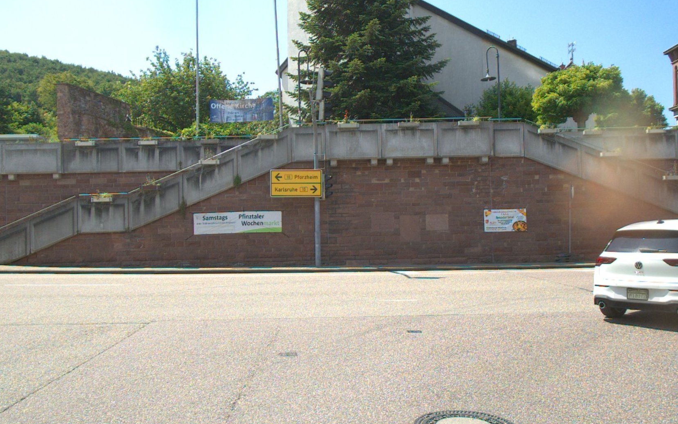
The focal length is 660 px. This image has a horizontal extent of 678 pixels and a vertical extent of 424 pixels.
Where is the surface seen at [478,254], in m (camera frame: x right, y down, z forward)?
(5.58, 1.60, 26.43)

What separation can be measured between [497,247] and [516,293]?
13.2 meters

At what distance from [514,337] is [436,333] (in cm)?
103

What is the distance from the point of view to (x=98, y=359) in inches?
289

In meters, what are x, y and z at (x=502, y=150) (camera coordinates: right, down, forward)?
(6.54, -2.35, 26.43)

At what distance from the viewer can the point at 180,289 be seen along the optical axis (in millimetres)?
15357

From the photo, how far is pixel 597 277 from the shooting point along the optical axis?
9.68 meters

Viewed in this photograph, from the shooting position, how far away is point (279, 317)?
34.9 feet

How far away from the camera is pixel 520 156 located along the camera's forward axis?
2660 cm

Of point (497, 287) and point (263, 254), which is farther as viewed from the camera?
point (263, 254)

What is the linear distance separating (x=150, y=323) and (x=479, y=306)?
5.50 metres

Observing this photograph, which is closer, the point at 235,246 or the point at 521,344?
the point at 521,344

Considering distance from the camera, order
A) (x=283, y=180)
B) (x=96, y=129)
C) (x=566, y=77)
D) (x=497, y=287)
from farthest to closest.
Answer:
(x=96, y=129) > (x=566, y=77) > (x=283, y=180) > (x=497, y=287)

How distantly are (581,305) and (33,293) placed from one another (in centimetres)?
1139

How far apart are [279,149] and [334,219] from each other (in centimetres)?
340

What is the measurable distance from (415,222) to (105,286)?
44.2 ft

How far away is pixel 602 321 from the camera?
9.64 m

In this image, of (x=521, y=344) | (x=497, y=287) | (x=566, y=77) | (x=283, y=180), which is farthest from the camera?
(x=566, y=77)

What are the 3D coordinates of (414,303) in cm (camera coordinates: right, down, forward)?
(138, 159, 1208)

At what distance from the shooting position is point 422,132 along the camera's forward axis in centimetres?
2593

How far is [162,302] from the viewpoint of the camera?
12765mm

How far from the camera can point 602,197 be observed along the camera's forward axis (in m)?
26.6
